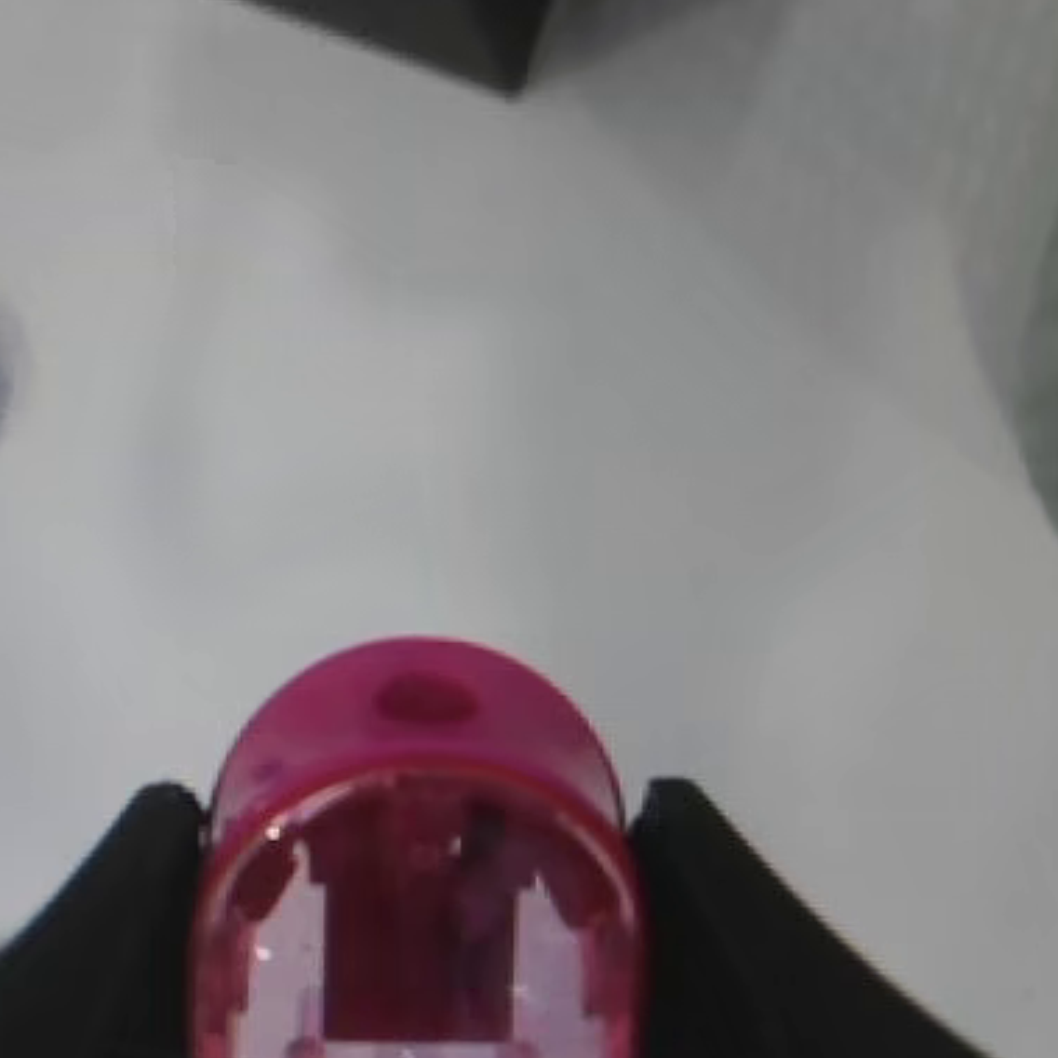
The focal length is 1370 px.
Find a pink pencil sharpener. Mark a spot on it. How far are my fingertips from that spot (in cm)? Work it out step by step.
Where the fingertips would meet: at (408, 820), depth ~ 12.1 cm
Pink pencil sharpener: at (420, 947), depth ~ 9.7 cm
Ahead = object depth - fingertip depth = 9.7 - 12.1 = -2.4 cm
Right of the fingertips ~ 0.1 cm
Down from the fingertips ~ 0.4 cm
Straight-line distance = sqrt(ahead**2 + right**2 + down**2) = sqrt((-2.4)**2 + 0.1**2 + 0.4**2) = 2.4 cm
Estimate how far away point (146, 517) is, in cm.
28.5
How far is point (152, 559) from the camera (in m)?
0.285
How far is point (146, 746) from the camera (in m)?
0.287
